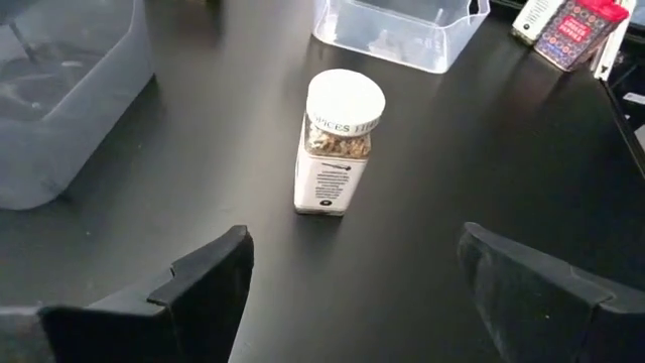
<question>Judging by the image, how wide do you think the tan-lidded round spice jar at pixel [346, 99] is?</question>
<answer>Approx. 45 mm.</answer>
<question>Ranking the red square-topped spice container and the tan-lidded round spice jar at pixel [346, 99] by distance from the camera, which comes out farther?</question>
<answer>The red square-topped spice container.</answer>
